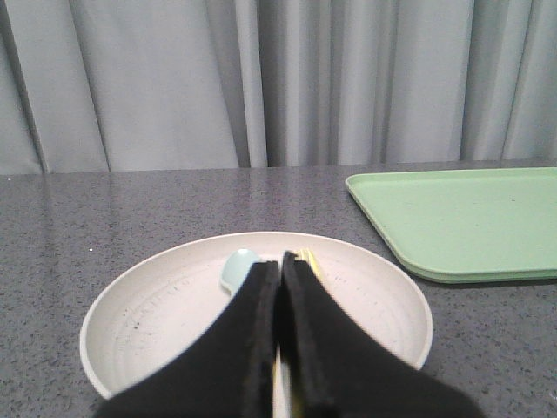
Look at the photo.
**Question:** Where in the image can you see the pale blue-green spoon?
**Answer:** [236, 266]

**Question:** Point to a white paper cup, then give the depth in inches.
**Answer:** This photo doesn't show any white paper cup.

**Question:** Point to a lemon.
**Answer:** I'd need a view that shows the lemon, and this one doesn't.

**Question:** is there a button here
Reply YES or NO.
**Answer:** NO.

